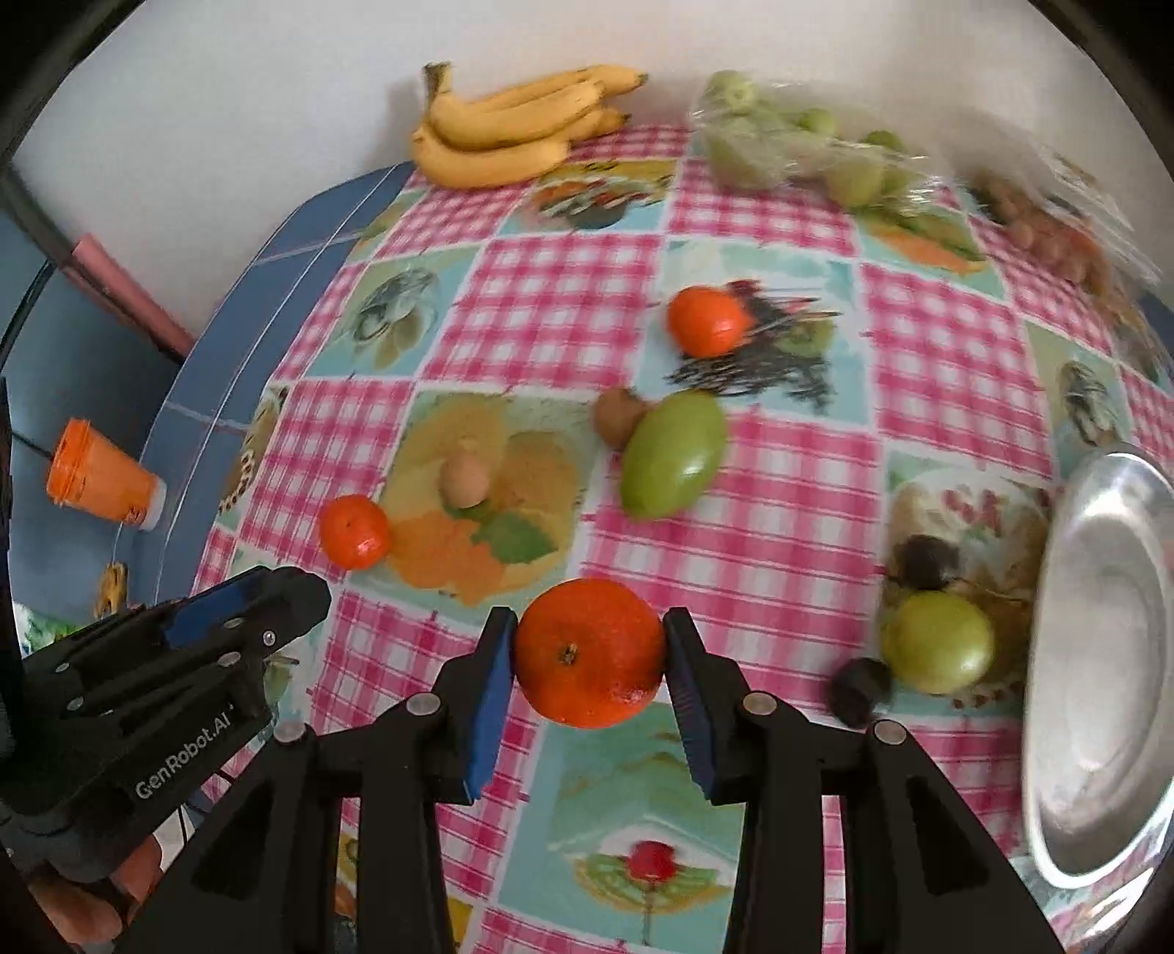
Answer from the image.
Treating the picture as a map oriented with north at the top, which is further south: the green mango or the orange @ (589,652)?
the orange
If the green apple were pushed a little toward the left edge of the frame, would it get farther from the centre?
no
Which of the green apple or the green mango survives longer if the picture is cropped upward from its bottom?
the green mango
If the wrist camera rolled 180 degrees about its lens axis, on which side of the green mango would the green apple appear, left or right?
left
